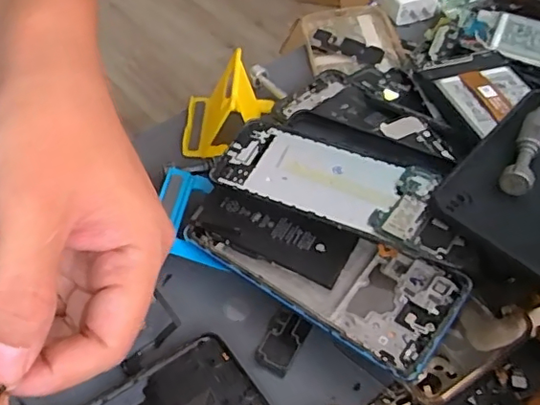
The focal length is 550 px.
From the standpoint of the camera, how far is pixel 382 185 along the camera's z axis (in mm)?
361

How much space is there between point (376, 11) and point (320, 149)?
237 millimetres

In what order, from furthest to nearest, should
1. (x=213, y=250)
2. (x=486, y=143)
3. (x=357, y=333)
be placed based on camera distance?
(x=486, y=143)
(x=213, y=250)
(x=357, y=333)

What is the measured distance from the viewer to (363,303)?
33.1 centimetres

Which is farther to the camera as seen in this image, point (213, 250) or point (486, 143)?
point (486, 143)

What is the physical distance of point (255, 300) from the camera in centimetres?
35.8

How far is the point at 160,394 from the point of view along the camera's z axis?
0.998ft

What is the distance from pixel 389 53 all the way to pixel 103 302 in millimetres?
398

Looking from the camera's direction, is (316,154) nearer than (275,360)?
No

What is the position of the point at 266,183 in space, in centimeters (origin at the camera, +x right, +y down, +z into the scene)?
(-0.3, -1.2, 35.4)

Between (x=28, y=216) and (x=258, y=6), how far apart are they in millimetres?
1901

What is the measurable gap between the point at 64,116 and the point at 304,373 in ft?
0.674

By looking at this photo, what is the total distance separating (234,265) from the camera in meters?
0.343

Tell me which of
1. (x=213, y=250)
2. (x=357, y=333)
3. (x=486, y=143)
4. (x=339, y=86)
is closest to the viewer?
(x=357, y=333)

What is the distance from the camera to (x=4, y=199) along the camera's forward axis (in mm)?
184

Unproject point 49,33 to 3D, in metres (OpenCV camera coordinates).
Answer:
(-0.093, -0.072, 0.223)

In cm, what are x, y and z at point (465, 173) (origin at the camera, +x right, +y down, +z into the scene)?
(12.2, -1.8, 36.7)

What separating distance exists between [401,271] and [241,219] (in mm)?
102

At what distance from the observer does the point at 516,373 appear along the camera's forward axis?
331 millimetres

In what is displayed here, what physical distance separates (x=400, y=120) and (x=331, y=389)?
0.204m

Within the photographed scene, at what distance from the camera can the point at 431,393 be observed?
0.314 meters

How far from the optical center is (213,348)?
1.067 ft
